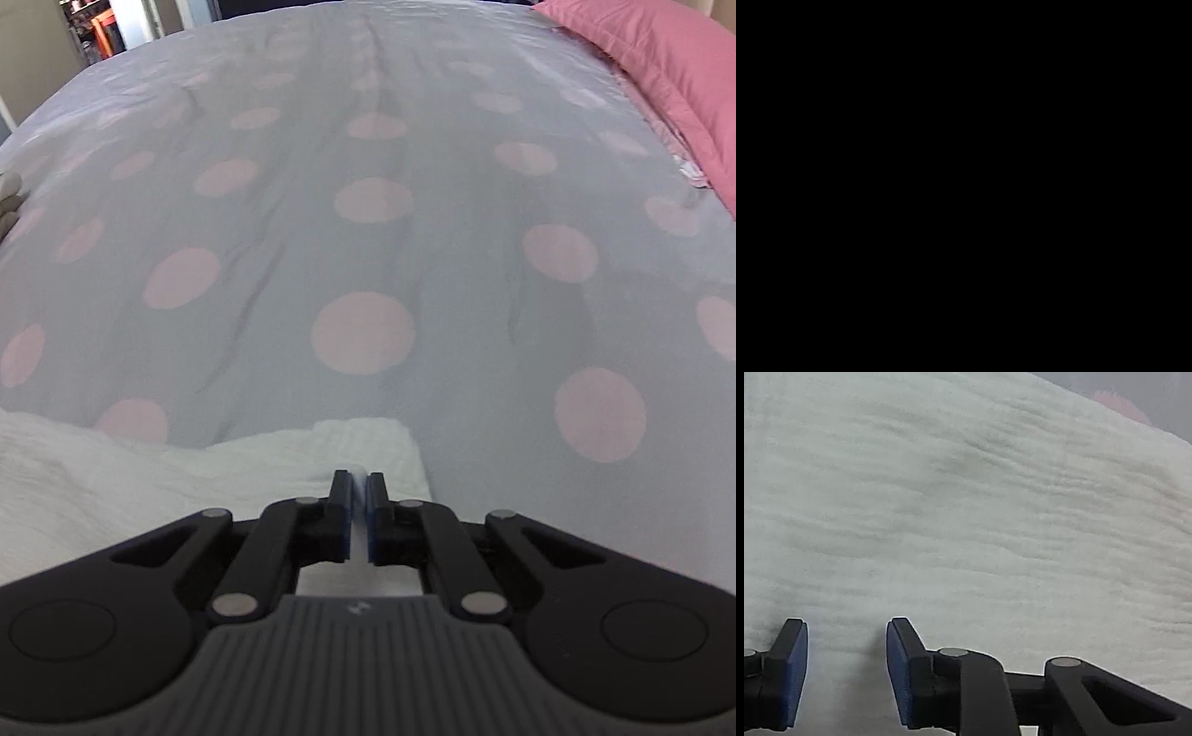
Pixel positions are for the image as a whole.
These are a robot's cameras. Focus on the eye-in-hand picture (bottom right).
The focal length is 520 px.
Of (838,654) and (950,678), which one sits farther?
(838,654)

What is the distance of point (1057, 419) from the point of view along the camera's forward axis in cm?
20.5

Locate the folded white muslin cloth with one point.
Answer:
(985, 497)

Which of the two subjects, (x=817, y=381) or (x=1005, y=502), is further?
(x=1005, y=502)

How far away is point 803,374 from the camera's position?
0.515 ft

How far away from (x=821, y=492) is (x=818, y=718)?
73 millimetres

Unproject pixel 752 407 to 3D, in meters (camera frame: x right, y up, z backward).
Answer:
(-0.069, 0.048, -0.152)

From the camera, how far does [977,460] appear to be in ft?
0.617

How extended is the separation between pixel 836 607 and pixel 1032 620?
0.272 feet

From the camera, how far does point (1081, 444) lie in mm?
212

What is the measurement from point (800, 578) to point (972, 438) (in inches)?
3.11

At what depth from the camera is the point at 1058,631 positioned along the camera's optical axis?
21.2cm

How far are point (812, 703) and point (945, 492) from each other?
0.086 meters

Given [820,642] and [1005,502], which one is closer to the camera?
[820,642]

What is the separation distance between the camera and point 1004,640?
196mm

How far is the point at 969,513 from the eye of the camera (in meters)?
0.190

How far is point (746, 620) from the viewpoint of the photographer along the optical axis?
14.2 cm

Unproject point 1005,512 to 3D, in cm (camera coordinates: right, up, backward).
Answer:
(1.5, 1.6, -19.9)
